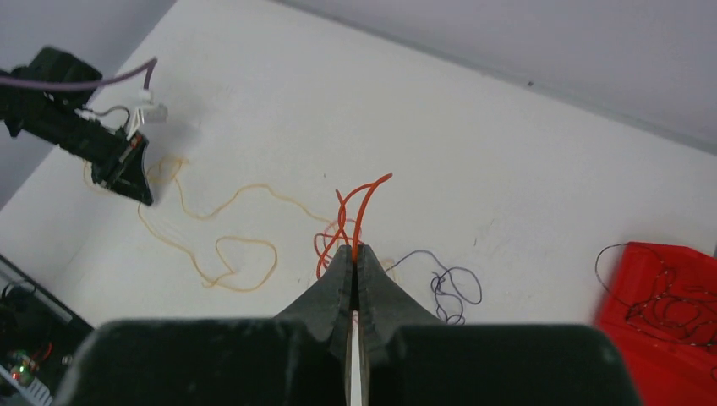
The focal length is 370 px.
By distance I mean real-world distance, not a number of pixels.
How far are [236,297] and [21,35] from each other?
603 mm

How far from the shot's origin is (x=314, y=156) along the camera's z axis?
640 mm

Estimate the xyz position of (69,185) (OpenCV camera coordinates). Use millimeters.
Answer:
(-552, -36, 692)

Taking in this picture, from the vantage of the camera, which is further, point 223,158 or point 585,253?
point 223,158

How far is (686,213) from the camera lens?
526 millimetres

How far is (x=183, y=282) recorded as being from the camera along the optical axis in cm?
59.9

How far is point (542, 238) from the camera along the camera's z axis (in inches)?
21.32

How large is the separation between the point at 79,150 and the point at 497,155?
0.64 metres

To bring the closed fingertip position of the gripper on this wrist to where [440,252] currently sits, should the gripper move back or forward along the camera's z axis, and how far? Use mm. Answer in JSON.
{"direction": "forward", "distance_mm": 408}

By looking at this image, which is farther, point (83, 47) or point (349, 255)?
point (83, 47)

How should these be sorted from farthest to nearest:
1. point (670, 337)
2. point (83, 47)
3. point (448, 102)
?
1. point (83, 47)
2. point (448, 102)
3. point (670, 337)

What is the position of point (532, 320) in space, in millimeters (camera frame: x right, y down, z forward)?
(250, 164, 508)

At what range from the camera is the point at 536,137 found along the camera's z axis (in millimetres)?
594

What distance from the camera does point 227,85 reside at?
28.22 inches

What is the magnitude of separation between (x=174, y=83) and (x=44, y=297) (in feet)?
1.51

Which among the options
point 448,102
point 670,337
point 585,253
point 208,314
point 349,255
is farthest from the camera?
point 448,102

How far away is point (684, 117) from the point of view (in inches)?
21.57

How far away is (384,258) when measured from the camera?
1.857 feet

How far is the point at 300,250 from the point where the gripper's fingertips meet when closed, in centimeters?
45.3

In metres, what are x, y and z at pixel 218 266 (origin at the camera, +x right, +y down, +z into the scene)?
(-0.228, 0.102, 0.599)

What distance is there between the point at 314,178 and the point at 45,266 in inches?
20.06

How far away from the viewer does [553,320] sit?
50.4cm

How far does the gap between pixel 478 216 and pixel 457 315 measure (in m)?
0.15

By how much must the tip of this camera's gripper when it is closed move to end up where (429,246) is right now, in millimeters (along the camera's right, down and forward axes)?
(116, 48, 413)

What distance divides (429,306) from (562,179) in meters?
0.29

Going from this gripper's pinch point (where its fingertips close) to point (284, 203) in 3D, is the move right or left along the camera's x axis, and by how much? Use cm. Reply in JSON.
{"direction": "left", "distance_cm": 12.1}

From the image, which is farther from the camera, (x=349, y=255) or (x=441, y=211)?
(x=441, y=211)
